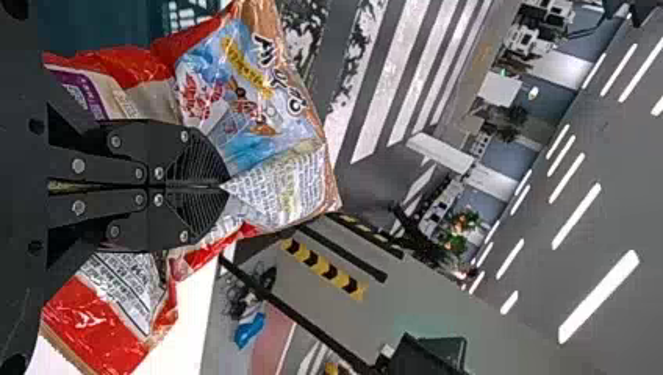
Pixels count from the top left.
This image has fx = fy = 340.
Comparing the spot at pixel (x=529, y=246) with the spot at pixel (x=657, y=216), the object at greater depth is the spot at pixel (x=529, y=246).
Depth-wise, of the spot at pixel (x=546, y=252) and the spot at pixel (x=643, y=133), the nearer is the spot at pixel (x=643, y=133).
Between the spot at pixel (x=540, y=311) and the spot at pixel (x=421, y=194), the one more in the foreground is the spot at pixel (x=540, y=311).
The spot at pixel (x=363, y=19) appears at a camera distance of two hundred twenty-two centimetres.
